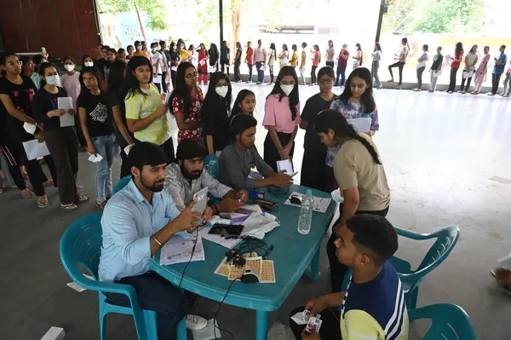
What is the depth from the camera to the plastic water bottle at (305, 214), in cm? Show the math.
Opposite edges: (308, 189), (303, 234)
True span across the view ≈ 29.3 cm
Span in pixels = √((308 − 303)² + (234 − 189)²) = 45 px
Focal length ≈ 340 px
Distance = focal length × true span / span in pixels = 340 × 29.3 / 45 = 221.4 cm
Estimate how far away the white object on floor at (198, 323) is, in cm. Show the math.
Opposite edges: (185, 322), (207, 322)
True span across the view ≈ 14.3 cm
Span in pixels = 207 − 185 = 22 px
Distance = focal length × true span / span in pixels = 340 × 14.3 / 22 = 221.0 cm
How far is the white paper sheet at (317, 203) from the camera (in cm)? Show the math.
Opposite edges: (286, 199), (328, 206)
True span across the view ≈ 30.7 cm
Span in pixels = √((328 − 286)² + (206 − 199)²) = 43 px
Distance = focal length × true span / span in pixels = 340 × 30.7 / 43 = 242.7 cm
